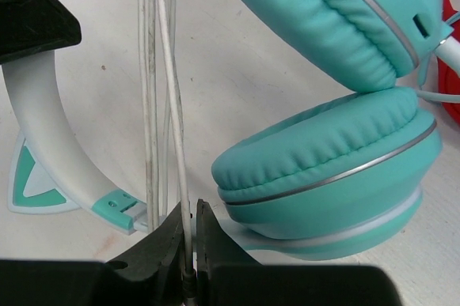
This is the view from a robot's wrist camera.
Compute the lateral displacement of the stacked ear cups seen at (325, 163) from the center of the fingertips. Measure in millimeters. Close to 46 mm right.
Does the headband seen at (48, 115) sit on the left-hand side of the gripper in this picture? Yes
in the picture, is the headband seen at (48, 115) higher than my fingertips Yes.
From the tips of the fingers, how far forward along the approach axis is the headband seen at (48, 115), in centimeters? Around 4.2 cm to go.
